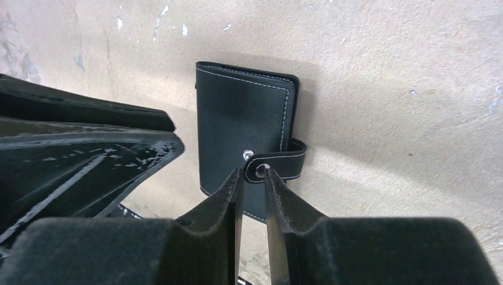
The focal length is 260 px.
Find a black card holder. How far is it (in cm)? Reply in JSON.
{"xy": [247, 97], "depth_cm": 16.4}
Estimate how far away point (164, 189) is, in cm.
27.8
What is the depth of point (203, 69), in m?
0.177
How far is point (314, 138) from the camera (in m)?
0.169
